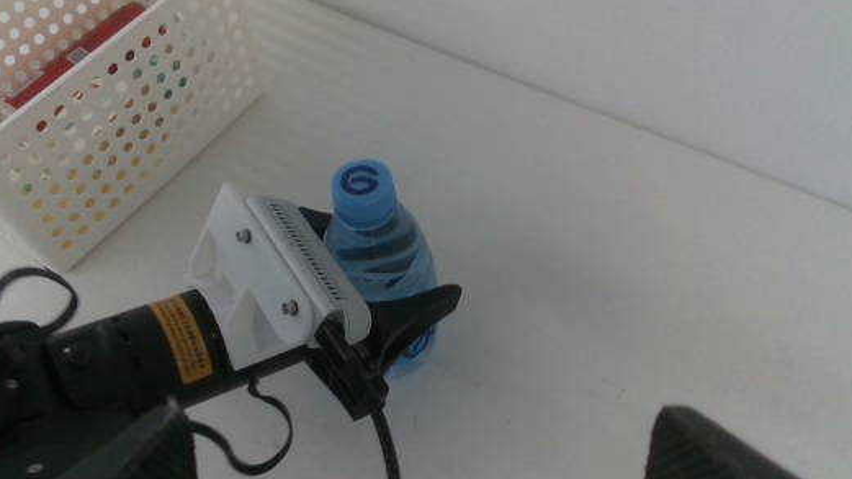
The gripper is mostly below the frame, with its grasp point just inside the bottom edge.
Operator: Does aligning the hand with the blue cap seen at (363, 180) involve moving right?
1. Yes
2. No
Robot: 2. No
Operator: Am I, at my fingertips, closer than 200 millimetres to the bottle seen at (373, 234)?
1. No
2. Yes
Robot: 1. No
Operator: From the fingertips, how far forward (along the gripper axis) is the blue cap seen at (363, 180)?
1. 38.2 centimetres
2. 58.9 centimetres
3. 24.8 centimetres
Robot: 3. 24.8 centimetres
